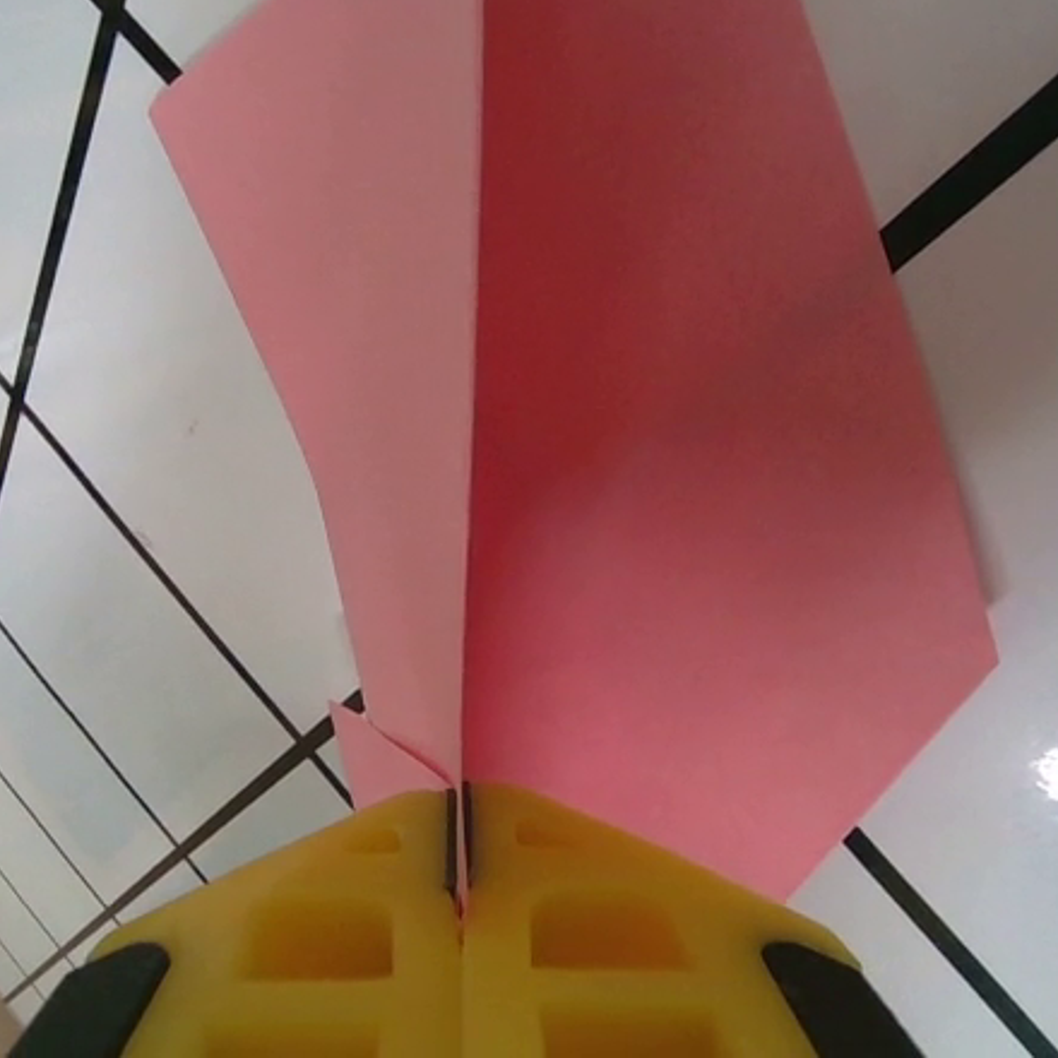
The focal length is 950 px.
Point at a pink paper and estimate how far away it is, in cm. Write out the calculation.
Position in the image: (724, 611)
Edge pixels: (478, 390), (932, 403)
Span in pixels = sqrt((932 - 478)^2 + (403 - 390)^2) = 454 px
Real span: about 5.4 cm
Depth = focal length * real span / span in pixels = 950 * 5.4 / 454 = 11.3 cm
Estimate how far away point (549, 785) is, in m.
0.149
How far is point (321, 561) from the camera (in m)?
0.168
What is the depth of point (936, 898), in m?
0.119
